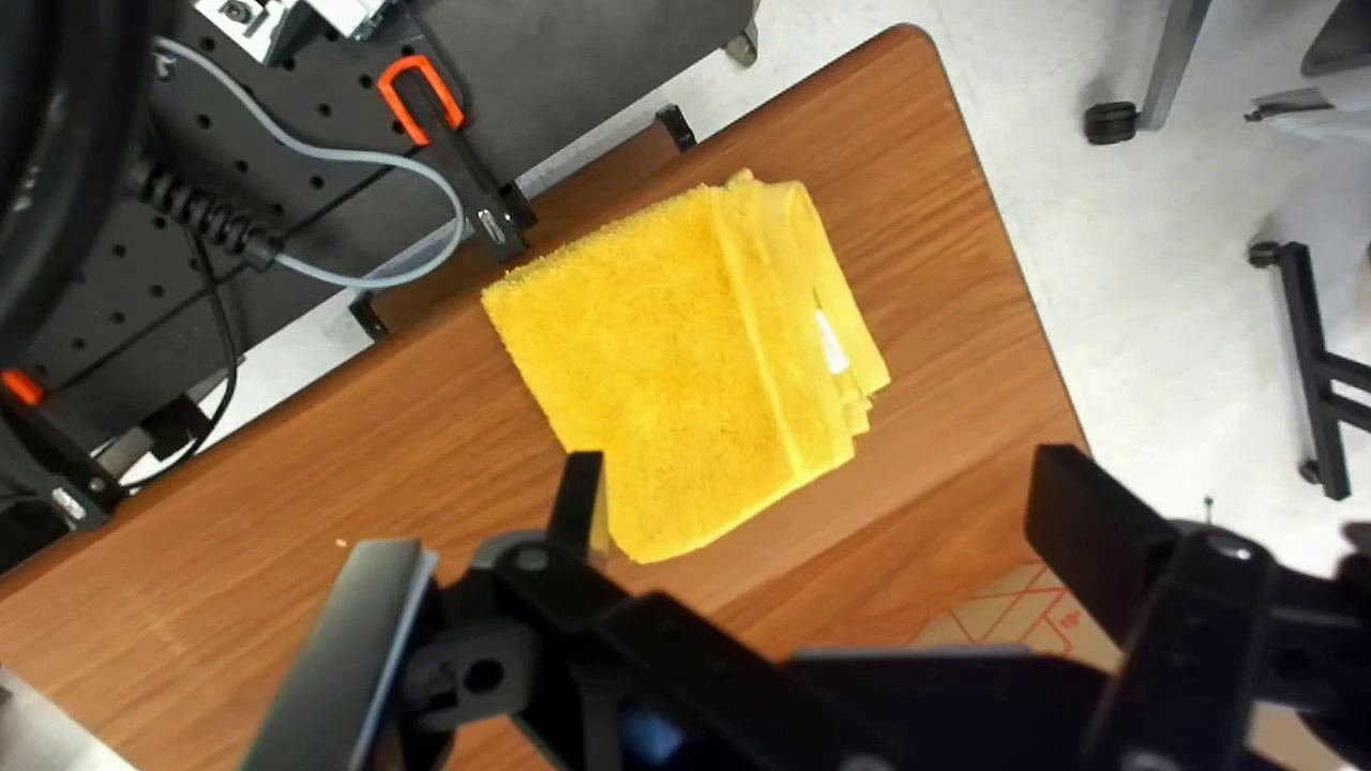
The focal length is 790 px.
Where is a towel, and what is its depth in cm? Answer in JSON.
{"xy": [686, 364], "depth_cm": 41.4}
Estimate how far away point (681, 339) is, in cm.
40.7
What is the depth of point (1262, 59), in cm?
119.3
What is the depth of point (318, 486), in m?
0.422
